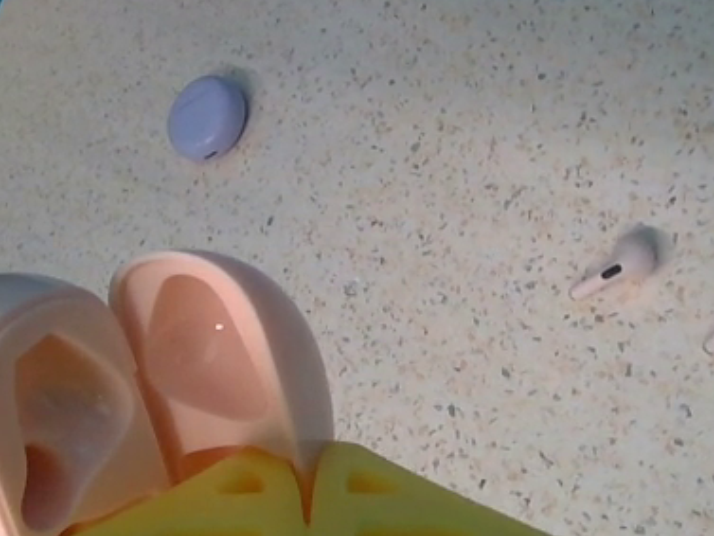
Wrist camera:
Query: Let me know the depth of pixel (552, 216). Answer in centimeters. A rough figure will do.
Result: It's roughly 30 cm from the lens.
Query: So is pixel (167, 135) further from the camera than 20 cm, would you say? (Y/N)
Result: Y
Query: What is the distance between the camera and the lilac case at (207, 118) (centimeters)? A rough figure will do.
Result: Approximately 39 cm.
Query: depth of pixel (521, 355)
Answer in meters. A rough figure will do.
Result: Depth: 0.29 m.
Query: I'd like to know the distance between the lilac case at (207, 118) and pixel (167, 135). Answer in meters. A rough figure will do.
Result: My estimate is 0.06 m.
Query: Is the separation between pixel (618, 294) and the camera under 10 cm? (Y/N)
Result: N
